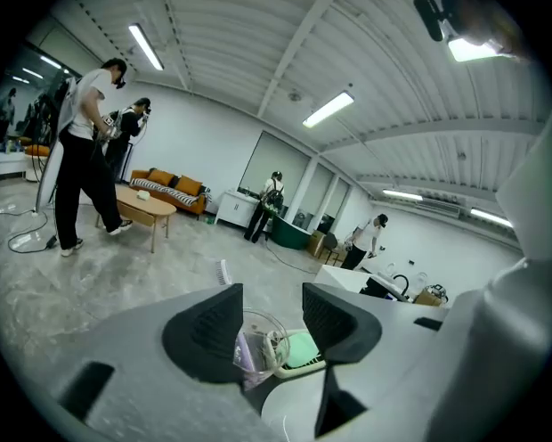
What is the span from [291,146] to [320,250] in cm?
292.6

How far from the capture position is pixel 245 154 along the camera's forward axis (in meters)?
3.061

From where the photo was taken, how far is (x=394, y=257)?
3.277 meters

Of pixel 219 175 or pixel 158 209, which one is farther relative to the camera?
pixel 219 175

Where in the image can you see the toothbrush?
[223, 272]

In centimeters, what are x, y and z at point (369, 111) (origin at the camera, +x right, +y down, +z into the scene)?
(142.7, -166.2, 147.0)

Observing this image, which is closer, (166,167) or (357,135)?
(357,135)

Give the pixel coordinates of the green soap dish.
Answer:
(297, 350)

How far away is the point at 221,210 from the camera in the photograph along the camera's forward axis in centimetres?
272.9

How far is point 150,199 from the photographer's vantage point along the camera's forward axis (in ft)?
3.926

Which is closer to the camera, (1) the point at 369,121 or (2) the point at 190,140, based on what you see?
(1) the point at 369,121

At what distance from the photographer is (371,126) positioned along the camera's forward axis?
1.727m

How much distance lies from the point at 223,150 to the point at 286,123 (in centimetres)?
166.5

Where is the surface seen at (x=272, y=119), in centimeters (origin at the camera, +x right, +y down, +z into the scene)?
(-6.9, -241.7, 276.5)

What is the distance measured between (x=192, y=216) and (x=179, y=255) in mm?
1505

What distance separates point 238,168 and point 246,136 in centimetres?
83.1

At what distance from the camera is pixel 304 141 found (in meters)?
3.114

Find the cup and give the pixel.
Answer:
[259,340]

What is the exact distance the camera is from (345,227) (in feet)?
14.335

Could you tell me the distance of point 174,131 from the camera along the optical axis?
2333mm
